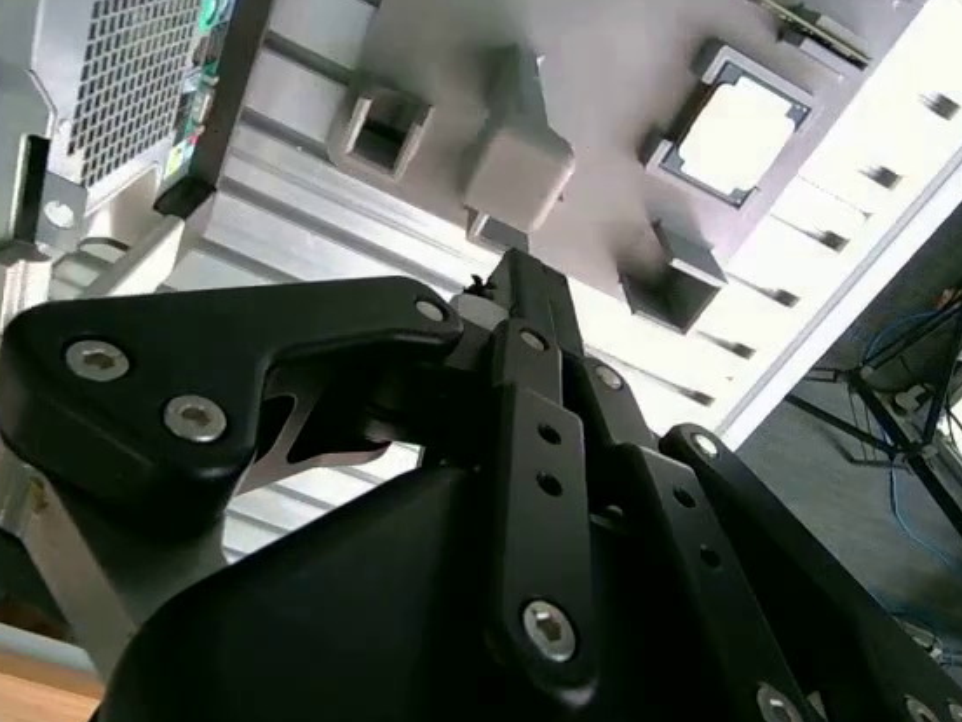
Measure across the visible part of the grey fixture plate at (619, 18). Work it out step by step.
Physical size: about 21.5 cm
Opposite edges: (381, 3), (783, 185)
Apparent size = sqrt((783 - 381)^2 + (185 - 3)^2) = 441 px
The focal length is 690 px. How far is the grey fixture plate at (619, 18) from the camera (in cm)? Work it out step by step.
Distance from the camera = focal length * physical size / apparent size = 690 * 21.5 / 441 = 33.6 cm
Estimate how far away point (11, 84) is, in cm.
18.2
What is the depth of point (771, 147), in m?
0.324
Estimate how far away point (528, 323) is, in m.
0.126
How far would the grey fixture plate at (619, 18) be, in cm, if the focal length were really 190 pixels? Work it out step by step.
Distance from the camera = focal length * physical size / apparent size = 190 * 21.5 / 441 = 9.3 cm
